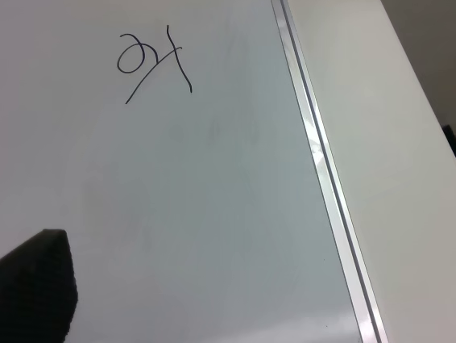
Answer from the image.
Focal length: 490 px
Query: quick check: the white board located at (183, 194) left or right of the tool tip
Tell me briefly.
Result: Easy: left.
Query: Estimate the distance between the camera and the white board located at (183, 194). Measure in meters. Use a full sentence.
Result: The camera is 0.450 meters from the white board located at (183, 194).
